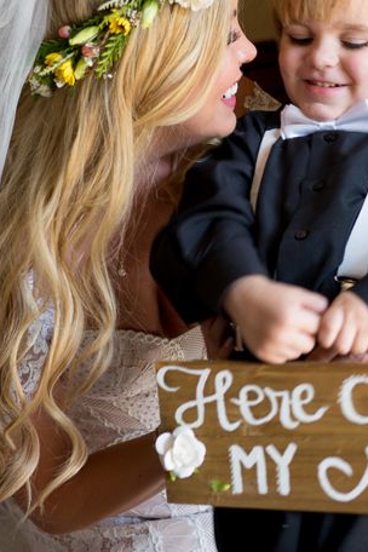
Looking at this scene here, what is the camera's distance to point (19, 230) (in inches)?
64.6

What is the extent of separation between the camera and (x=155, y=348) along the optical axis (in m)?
1.79

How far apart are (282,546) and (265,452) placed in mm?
212

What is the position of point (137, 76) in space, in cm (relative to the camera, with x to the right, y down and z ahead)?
(-7, -29, 160)

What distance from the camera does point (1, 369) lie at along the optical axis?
165 cm

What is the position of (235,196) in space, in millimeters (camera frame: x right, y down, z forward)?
(64, -98, 1377)

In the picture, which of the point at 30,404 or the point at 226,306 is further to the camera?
the point at 30,404

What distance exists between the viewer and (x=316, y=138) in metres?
1.41

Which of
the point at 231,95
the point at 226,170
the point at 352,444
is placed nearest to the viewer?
the point at 352,444

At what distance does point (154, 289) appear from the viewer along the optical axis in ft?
5.92

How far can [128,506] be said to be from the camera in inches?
63.0

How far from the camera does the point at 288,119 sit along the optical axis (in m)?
1.44

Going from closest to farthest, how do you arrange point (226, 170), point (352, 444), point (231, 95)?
point (352, 444) < point (226, 170) < point (231, 95)

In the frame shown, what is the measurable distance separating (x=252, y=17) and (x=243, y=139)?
173 centimetres

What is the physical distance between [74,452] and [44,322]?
0.20 metres

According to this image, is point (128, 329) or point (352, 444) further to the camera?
point (128, 329)

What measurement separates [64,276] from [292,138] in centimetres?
40

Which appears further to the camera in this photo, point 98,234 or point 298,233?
point 98,234

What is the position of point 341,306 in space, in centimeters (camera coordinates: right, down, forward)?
(17, 3, 120)

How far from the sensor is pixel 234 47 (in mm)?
1706

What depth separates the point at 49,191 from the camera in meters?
1.62

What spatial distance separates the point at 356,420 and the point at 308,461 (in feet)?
0.23

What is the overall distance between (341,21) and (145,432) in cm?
75
